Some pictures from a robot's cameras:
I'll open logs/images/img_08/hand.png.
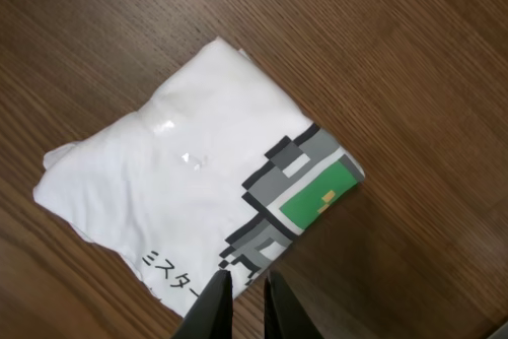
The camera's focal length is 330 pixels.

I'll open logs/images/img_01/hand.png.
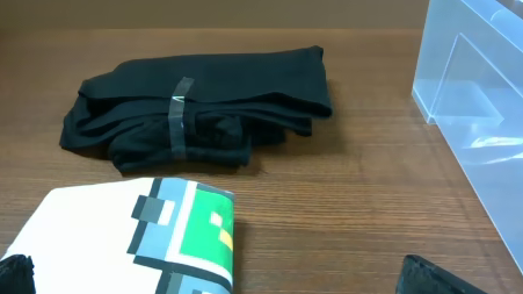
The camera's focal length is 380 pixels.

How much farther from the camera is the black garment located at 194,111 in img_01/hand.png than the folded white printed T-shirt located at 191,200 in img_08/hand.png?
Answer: 0.104 meters
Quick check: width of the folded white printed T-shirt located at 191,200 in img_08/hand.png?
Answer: 0.167 meters
